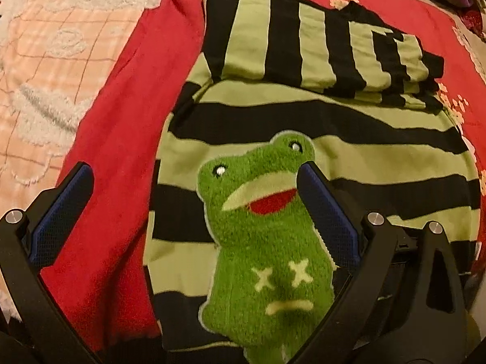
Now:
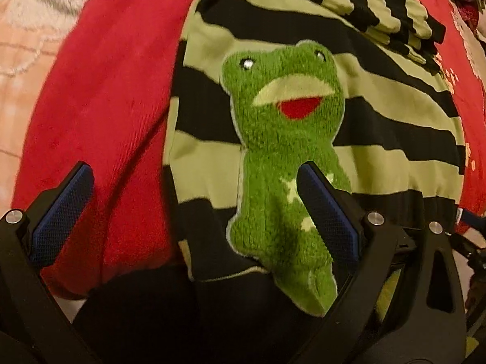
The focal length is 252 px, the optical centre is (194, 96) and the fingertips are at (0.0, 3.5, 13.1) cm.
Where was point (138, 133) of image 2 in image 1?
[124, 240]
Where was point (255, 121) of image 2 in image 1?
[224, 224]
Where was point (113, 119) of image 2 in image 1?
[105, 228]
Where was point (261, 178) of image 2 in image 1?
[231, 271]
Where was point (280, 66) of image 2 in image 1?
[248, 171]
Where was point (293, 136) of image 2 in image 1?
[266, 230]
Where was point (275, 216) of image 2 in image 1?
[240, 303]
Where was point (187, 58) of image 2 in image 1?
[161, 176]
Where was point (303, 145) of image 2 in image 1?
[278, 236]
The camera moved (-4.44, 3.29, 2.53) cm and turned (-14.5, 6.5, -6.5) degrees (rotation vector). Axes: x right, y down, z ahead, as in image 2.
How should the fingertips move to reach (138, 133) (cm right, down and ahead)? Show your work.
Same point in image 1: (124, 240)
Lens distortion: too large to triangulate
Estimated depth ≈ 14.2 cm
Right of the camera = (x − centre x) × depth / focal length = (138 − 194) × 14.2 / 252 = -3.2 cm
Down from the camera = (y − centre y) × depth / focal length = (133 − 96) × 14.2 / 252 = 2.1 cm
Offset = (right, down, depth) − fingertips = (-3.2, 2.1, 14.2) − (0.0, 3.5, 13.1) = (-3.2, -1.4, 1.1) cm
Between the fingers? maybe
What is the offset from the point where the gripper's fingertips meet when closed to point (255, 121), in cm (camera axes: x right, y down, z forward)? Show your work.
Same point in image 1: (224, 224)
Lens distortion: significant, but it mostly cancels in the depth
Corrected for the turn = (224, 224) rotated by (14.5, -6.5, 6.5) degrees = (184, 152)
Disparity in x = 184 − 255 = -71 px
Pixels from centre = 184 − 194 = -10 px
Depth = (focal length × move right − pixels from centre × move ahead) / disparity = (252 × (-4.44) − (-10) × 2.53) / (-71) = (-1118.88 − (-25.3)) / (-71) = -1093.58 / (-71) = 15.4 cm
Right of the camera = (x − centre x) × depth / focal length = (255 − 194) × 15.4 / 252 = 3.7 cm
Down from the camera = (y − centre y) × depth / focal length = (121 − 96) × 15.4 / 252 = 1.5 cm
Offset = (right, down, depth) − fingertips = (3.7, 1.5, 15.4) − (0.0, 3.5, 13.1) = (3.7, -2.0, 2.3) cm
Between the fingers? no
